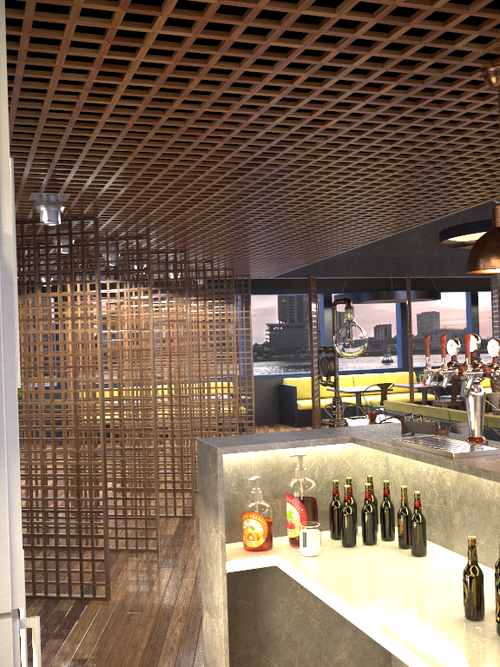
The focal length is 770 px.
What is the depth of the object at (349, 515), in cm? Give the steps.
Edge pixels: (348, 484), (348, 547)
Real span ≈ 26.6 cm
Span in the image = 547 - 484 = 63 px
Depth = focal length × real span / span in the image = 770 × 26.6 / 63 = 325.1 cm
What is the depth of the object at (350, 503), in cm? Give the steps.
Edge pixels: (350, 477), (342, 538)
Real span ≈ 27.2 cm
Span in the image = √((350 - 342)² + (538 - 477)²) = 62 px
Depth = focal length × real span / span in the image = 770 × 27.2 / 62 = 337.8 cm
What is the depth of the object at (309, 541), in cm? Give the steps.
Edge pixels: (310, 521), (310, 556)
Real span ≈ 14.1 cm
Span in the image = 556 - 521 = 35 px
Depth = focal length × real span / span in the image = 770 × 14.1 / 35 = 310.2 cm
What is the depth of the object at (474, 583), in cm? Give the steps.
Edge pixels: (471, 536), (474, 620)
Real span ≈ 26.2 cm
Span in the image = √((474 - 471)² + (620 - 536)²) = 84 px
Depth = focal length × real span / span in the image = 770 × 26.2 / 84 = 240.2 cm
